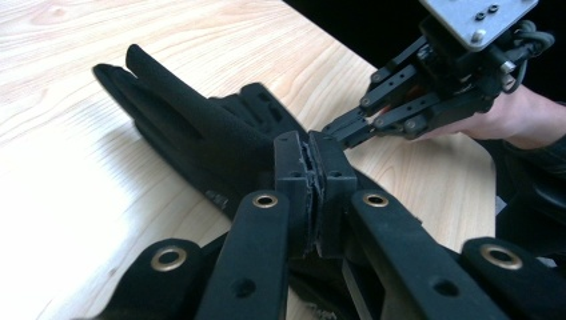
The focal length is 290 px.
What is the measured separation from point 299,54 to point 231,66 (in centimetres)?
9.4

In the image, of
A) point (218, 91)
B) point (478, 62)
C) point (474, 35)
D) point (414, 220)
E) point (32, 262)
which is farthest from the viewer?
point (218, 91)

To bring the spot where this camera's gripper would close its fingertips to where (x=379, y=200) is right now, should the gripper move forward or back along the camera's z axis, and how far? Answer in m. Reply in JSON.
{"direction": "back", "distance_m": 0.035}

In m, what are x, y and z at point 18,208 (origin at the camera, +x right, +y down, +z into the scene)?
(-0.137, 0.025, 0.149)

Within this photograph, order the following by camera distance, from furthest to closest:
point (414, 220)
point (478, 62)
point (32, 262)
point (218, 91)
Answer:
1. point (218, 91)
2. point (478, 62)
3. point (32, 262)
4. point (414, 220)

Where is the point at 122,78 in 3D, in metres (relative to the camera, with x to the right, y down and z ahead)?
(-0.101, -0.052, 0.181)

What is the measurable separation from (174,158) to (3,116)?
10.1 cm

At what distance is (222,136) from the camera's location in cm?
14.6

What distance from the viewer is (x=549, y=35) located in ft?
0.578

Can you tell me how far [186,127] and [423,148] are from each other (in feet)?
0.847

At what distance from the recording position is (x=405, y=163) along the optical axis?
291mm

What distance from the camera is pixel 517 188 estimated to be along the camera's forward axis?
1.057 feet

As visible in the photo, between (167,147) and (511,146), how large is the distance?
0.325 m

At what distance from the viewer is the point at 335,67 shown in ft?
1.130

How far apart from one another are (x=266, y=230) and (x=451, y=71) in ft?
0.647

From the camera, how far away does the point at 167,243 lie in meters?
0.063

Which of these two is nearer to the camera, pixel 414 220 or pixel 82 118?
pixel 414 220

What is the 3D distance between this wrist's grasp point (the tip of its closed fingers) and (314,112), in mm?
177

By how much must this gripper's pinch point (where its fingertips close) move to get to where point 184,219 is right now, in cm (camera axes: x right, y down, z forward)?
(-7.0, 3.4, 6.6)

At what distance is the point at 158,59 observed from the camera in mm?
244

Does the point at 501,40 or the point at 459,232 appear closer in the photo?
the point at 501,40

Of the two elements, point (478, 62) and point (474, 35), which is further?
point (478, 62)

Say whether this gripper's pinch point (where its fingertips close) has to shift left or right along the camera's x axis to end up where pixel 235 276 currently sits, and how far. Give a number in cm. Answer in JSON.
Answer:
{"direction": "left", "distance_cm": 1.8}

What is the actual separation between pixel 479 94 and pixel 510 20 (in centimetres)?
4.9

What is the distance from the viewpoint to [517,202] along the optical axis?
356 millimetres

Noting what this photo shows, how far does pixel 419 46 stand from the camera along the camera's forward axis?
228 mm

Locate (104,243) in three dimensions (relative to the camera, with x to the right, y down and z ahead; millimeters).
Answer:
(-96, 45, 154)
